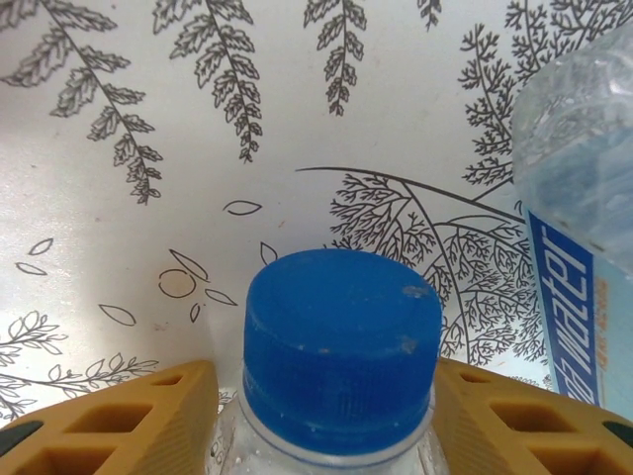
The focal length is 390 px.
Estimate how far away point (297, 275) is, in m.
0.076
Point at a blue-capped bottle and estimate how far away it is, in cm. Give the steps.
Position in the image: (343, 327)
Opposite edges: (243, 362), (435, 362)
Apparent size = 435 - 243 = 192 px
Real size ≈ 3.4 cm
Distance = focal length · real size / apparent size = 390 · 3.4 / 192 = 6.9 cm
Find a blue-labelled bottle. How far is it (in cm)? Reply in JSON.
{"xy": [557, 121], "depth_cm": 7.8}
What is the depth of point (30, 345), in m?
0.080
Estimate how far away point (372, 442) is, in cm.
6.6
